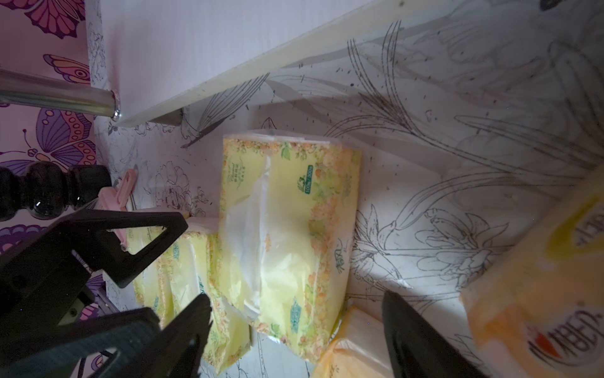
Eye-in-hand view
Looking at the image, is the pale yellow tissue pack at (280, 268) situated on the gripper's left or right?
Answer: left
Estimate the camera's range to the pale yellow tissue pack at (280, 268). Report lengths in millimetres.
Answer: 131
